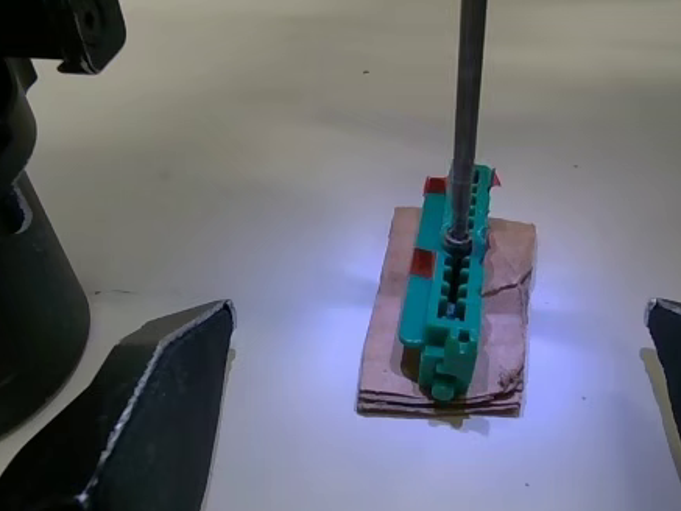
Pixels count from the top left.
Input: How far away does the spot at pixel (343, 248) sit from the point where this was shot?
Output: About 126 mm from the camera.
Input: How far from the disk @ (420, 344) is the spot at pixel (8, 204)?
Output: I'd need a view that shows the disk, and this one doesn't.
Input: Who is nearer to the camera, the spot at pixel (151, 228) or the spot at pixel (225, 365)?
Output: The spot at pixel (225, 365) is closer.
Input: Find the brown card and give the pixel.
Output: (507, 331)
